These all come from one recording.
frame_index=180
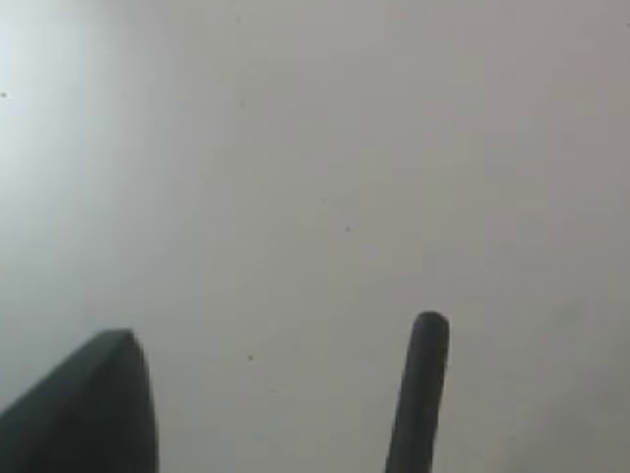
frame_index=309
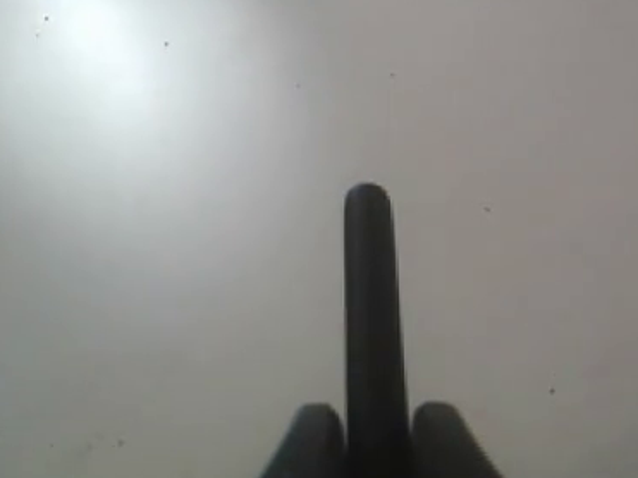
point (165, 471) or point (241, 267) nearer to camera Point (165, 471).
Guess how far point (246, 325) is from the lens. ~230 mm.
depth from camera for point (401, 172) ~248 mm.
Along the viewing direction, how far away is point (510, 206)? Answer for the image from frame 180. ~262 mm.
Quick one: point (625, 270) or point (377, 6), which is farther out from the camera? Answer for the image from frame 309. Point (377, 6).
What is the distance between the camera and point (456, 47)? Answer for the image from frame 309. ~278 mm.
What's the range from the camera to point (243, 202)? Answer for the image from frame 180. ~300 mm.
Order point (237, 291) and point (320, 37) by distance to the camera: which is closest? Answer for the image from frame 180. Point (237, 291).
